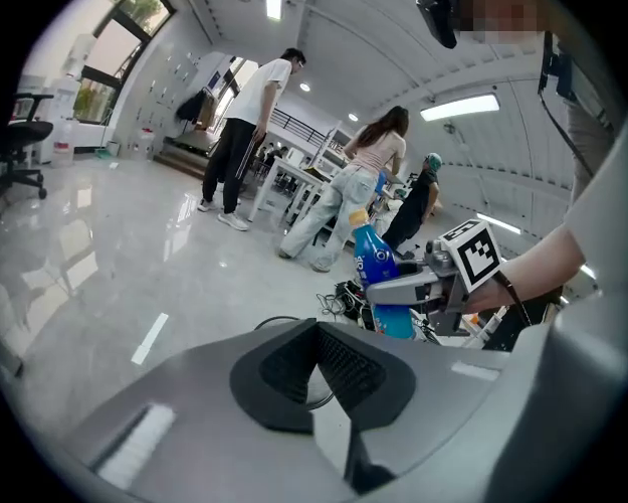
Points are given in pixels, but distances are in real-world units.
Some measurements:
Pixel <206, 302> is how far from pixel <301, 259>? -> They're about 39.2 inches apart.
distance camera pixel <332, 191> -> I'd estimate 46.6 inches.
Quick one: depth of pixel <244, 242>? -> Roughly 46.5 inches.
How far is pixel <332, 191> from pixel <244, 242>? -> 32.9 inches or so.
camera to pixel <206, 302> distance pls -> Roughly 22.1 inches from the viewpoint.
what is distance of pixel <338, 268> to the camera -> Estimated at 70.3 inches.
